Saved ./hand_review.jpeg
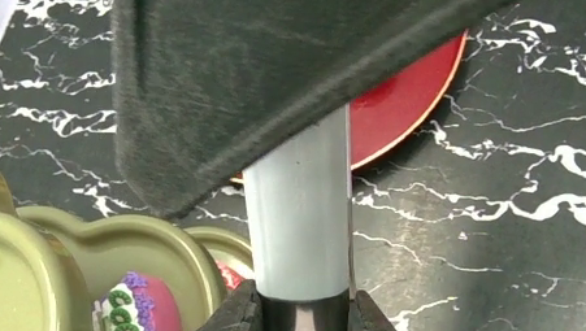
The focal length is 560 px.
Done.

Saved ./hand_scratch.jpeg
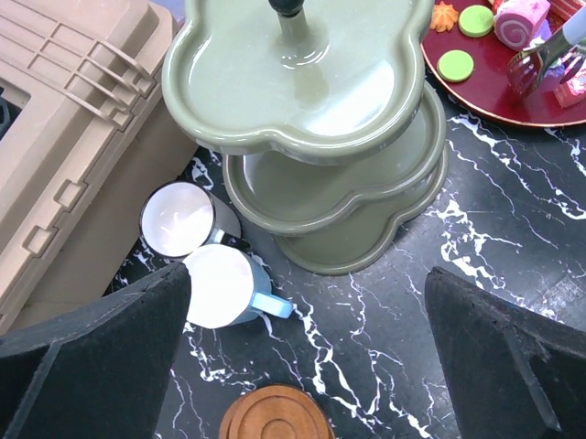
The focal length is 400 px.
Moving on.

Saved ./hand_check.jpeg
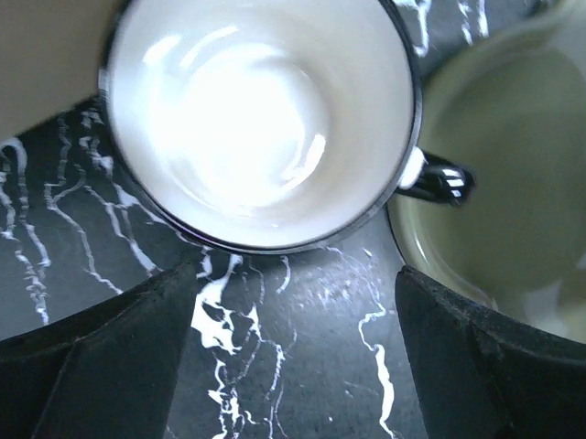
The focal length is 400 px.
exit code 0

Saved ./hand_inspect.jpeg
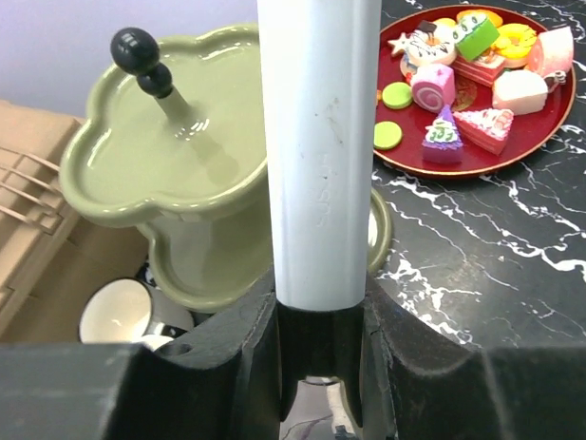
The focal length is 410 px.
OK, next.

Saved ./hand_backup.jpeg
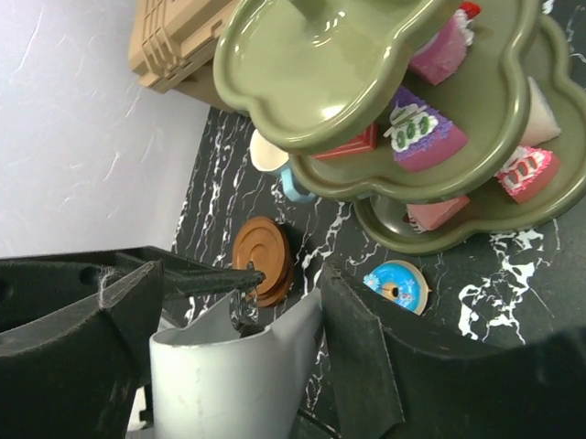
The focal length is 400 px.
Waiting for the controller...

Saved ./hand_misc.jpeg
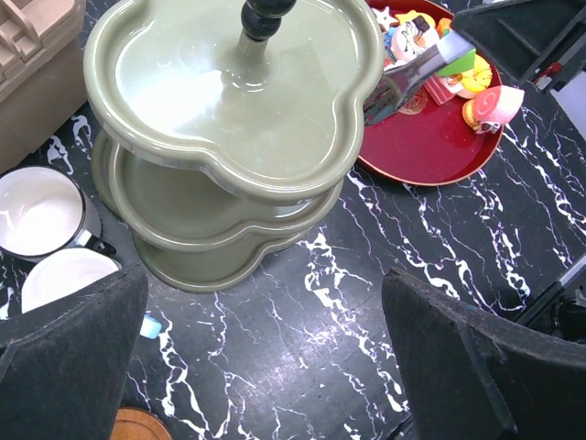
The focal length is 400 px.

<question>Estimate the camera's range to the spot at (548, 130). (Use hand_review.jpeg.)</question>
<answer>It's roughly 443 millimeters from the lens.</answer>
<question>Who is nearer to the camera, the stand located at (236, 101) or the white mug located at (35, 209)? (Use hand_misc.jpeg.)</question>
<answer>Going with the stand.</answer>
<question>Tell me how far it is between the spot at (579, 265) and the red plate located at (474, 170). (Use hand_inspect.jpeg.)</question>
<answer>I'd say 154 millimeters.</answer>
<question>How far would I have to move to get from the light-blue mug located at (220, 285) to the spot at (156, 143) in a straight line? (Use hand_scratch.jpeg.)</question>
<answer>Looks like 189 millimeters.</answer>
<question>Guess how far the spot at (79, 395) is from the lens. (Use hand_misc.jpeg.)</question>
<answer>I'd estimate 93 millimeters.</answer>
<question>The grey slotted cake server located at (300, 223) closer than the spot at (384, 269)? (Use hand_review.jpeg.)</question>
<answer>Yep</answer>
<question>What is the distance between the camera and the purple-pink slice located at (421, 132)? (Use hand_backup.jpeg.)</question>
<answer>About 300 millimeters.</answer>
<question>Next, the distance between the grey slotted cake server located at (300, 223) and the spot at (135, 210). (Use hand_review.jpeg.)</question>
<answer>431 millimeters or so.</answer>
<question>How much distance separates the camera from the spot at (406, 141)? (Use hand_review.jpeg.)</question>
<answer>About 474 millimeters.</answer>
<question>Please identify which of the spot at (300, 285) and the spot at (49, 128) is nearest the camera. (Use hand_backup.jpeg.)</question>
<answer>Looks like the spot at (300, 285).</answer>
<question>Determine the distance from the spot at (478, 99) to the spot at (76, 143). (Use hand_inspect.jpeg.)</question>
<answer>That's roughly 483 millimeters.</answer>
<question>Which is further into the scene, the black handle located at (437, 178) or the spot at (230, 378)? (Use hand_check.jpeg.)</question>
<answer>The spot at (230, 378).</answer>
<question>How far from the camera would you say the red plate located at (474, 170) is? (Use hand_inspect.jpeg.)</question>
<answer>Depth: 471 millimeters.</answer>
